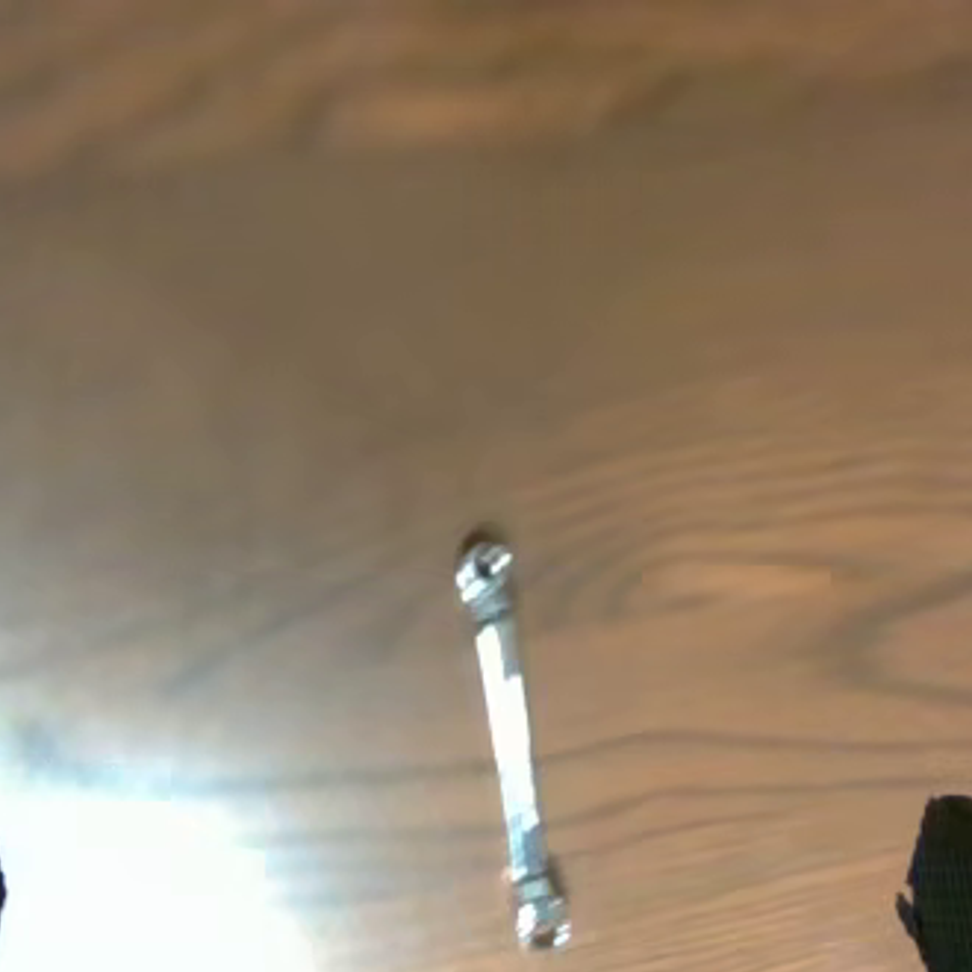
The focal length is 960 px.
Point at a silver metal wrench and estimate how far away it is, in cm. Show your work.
Position in the image: (484, 575)
Edges: (480, 533), (544, 950)
Size in the image = √((544 − 480)² + (950 − 533)²) = 422 px
Actual size ≈ 16.8 cm
Depth = focal length × actual size ÷ size in the image = 960 × 16.8 ÷ 422 = 38.2 cm
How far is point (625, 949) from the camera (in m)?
0.395
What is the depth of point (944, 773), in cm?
41.0
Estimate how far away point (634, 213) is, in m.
0.337
